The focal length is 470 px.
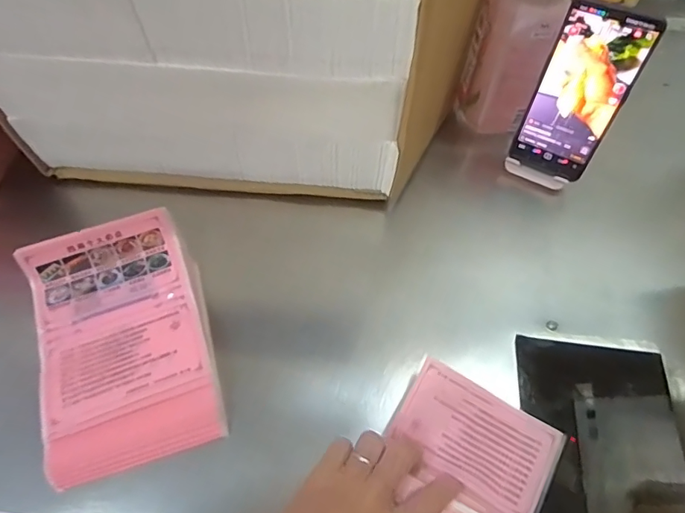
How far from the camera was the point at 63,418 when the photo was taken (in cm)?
34.8

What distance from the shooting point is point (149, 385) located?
0.36 m

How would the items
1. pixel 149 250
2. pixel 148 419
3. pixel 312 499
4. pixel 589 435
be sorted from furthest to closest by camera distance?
pixel 589 435, pixel 149 250, pixel 148 419, pixel 312 499

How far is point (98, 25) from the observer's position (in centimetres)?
35.0

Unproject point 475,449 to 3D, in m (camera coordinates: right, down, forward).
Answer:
(0.103, 0.149, 0.362)

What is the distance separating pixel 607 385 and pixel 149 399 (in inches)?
18.90

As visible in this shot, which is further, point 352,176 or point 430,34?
point 352,176

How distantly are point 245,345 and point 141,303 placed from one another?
0.25 m

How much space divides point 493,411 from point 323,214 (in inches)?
10.68

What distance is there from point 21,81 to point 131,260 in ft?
0.59

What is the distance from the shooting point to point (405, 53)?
34.5cm

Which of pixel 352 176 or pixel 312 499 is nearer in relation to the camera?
pixel 312 499

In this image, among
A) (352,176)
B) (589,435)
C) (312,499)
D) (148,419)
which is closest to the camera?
(312,499)

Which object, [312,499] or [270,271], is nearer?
[312,499]

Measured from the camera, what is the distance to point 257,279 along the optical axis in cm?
60.0

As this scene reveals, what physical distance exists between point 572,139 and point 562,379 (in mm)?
279

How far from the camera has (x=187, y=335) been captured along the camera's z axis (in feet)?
1.25

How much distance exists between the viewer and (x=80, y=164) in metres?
0.47

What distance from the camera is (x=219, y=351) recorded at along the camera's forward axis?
63.1cm

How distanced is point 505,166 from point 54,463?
48.9cm

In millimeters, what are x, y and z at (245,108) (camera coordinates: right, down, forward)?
(-86, -132, 413)

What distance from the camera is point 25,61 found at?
38.1cm

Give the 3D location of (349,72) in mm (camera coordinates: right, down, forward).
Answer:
(5, -145, 365)
